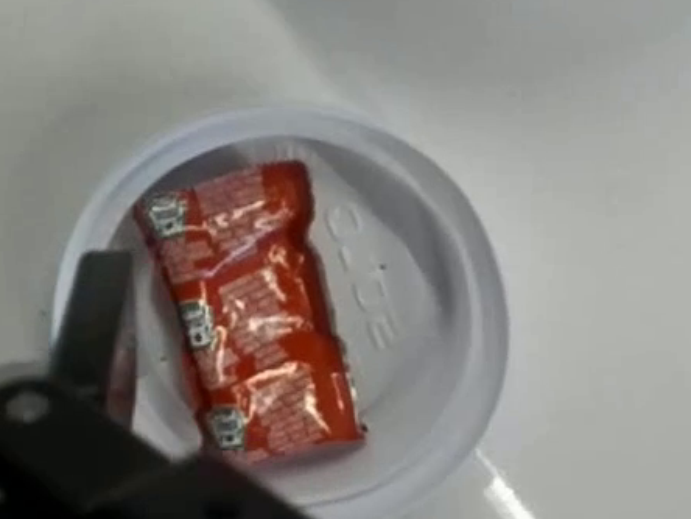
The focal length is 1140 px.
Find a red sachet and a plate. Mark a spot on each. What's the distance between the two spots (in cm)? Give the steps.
Red sachet: pixel (257, 328), depth ≈ 23.2 cm
Plate: pixel (433, 359), depth ≈ 24.0 cm
Difference in the image plane ≈ 3.8 cm
Depth difference = 24.0 - 23.2 = 0.8 cm
Distance = √(difference in the image plane² + depth difference²) = √(3.8² + 0.8²) = 3.9 cm
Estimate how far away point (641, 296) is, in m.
0.258
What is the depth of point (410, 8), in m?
0.244
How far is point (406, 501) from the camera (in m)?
0.238
